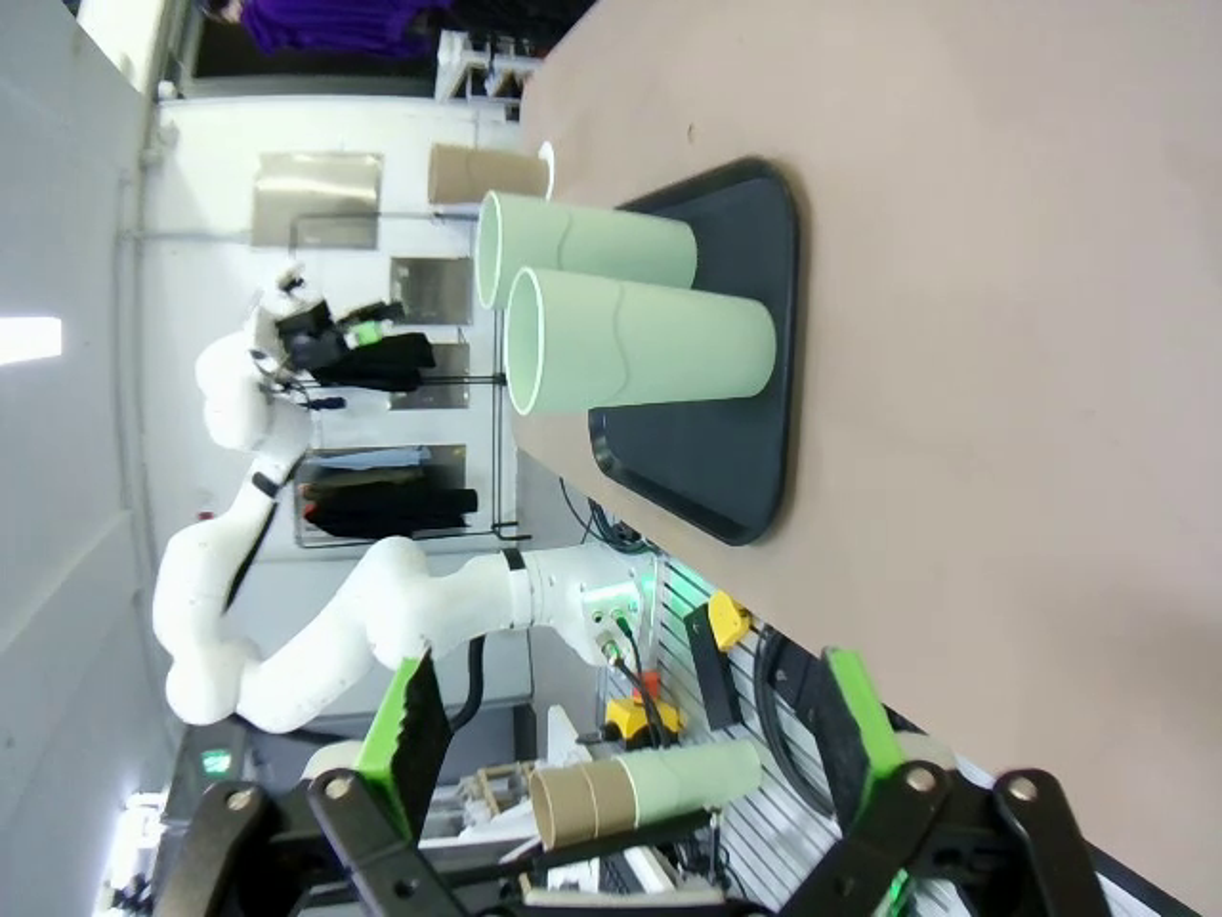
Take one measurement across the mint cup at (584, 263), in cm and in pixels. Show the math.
True span: about 17.1 cm
Endpoints: (476, 247), (691, 280)
Span in pixels = sqrt((691 - 476)^2 + (280 - 247)^2) = 218 px
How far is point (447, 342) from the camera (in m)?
4.027
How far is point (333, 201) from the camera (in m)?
3.685
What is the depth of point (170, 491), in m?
3.580
